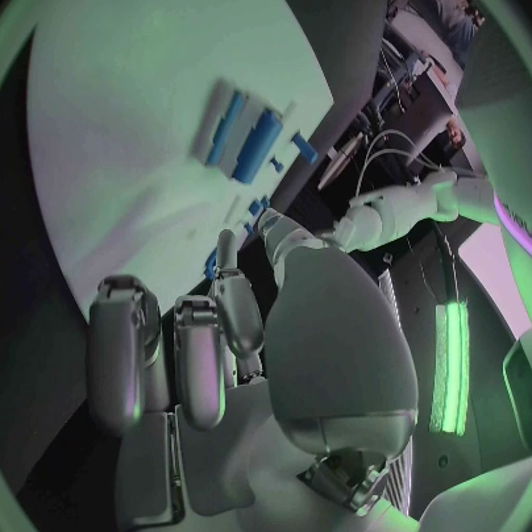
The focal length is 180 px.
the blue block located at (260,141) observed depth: 13.5 centimeters
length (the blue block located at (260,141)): 5.9 centimeters
